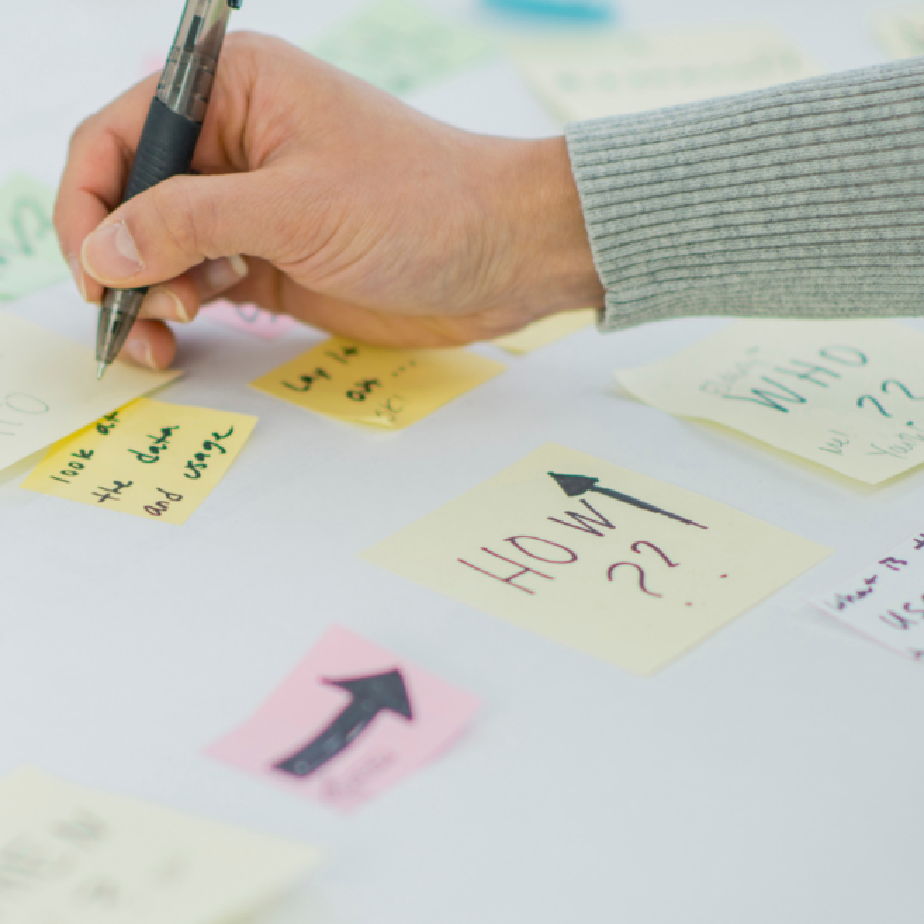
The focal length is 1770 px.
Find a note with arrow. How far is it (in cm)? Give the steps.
Location: (598, 559)
Edge pixels: (366, 550), (826, 554)
Size in the image = √((826 − 366)² + (554 − 550)²) = 460 px
True size ≈ 10.0 cm
Distance from the camera = focal length × true size / size in the image = 1770 × 10.0 / 460 = 38.5 cm
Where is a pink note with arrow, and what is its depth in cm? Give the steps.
Location: (348, 723)
Edge pixels: (207, 754), (474, 698)
Size in the image = √((474 − 207)² + (754 − 698)²) = 273 px
True size ≈ 5.4 cm
Distance from the camera = focal length × true size / size in the image = 1770 × 5.4 / 273 = 35.0 cm
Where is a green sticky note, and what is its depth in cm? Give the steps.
Location: (400, 45)
Edge pixels: (312, 44), (494, 48)
Size in the image = √((494 − 312)² + (48 − 44)²) = 182 px
True size ≈ 6.1 cm
Distance from the camera = focal length × true size / size in the image = 1770 × 6.1 / 182 = 59.3 cm
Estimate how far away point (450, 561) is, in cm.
38.6
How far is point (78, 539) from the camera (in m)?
0.389
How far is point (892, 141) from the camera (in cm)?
42.1
